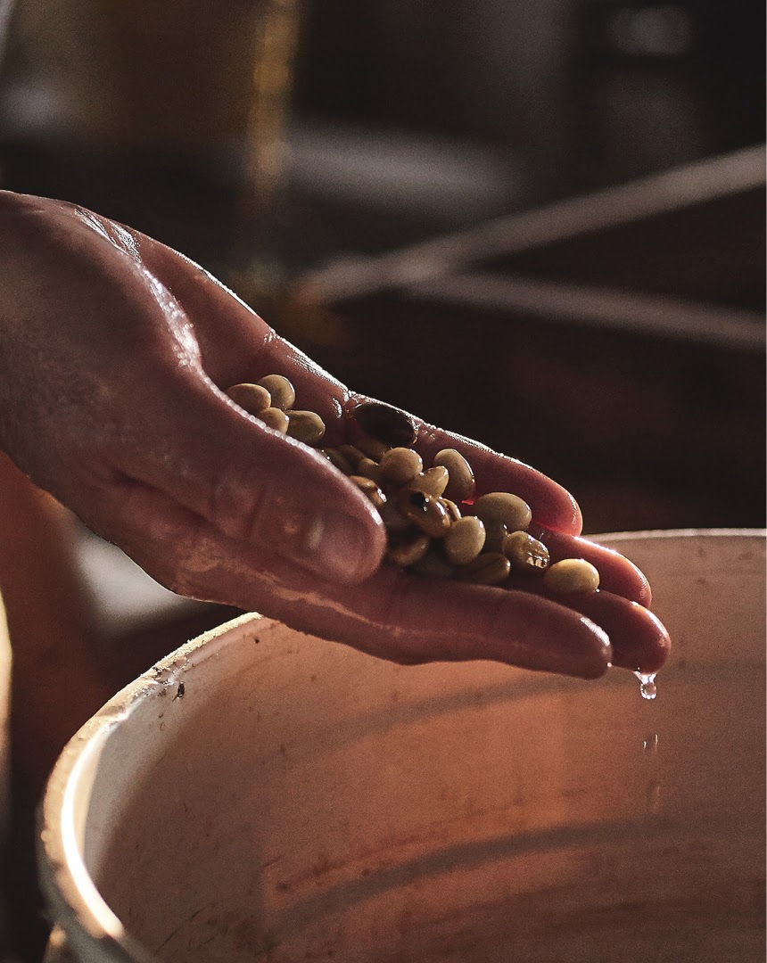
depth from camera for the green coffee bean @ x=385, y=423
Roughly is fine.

410 mm.

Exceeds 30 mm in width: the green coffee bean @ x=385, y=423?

No.

